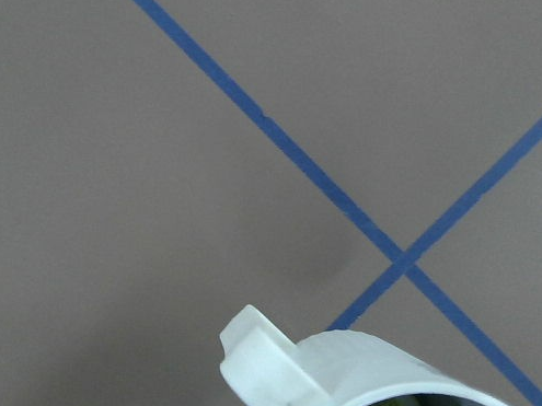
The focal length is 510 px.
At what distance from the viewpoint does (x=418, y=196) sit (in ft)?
1.107

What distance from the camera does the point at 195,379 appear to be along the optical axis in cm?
32.3

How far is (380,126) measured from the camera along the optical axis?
13.36 inches

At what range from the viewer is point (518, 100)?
1.129 feet

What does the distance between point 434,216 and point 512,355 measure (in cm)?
10.3

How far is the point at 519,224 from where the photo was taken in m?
0.339

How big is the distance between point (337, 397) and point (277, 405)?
0.73 inches

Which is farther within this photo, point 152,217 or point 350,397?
point 152,217

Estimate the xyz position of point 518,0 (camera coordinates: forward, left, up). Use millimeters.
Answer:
(348, -161, 132)

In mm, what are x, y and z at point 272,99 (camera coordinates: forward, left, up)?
(337, -1, 68)

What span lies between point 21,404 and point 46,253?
10.0 cm

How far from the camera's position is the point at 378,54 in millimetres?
342

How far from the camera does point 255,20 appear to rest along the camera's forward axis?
340 millimetres

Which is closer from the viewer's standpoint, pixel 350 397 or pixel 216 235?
pixel 350 397

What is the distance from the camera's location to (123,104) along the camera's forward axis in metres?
0.333

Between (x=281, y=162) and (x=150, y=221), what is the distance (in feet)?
0.309

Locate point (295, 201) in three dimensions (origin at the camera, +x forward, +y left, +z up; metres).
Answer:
(0.334, -0.016, 0.001)

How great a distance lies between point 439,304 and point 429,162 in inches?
3.64

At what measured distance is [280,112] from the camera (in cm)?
33.7

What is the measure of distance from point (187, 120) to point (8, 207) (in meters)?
0.131

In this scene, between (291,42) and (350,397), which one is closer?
(350,397)
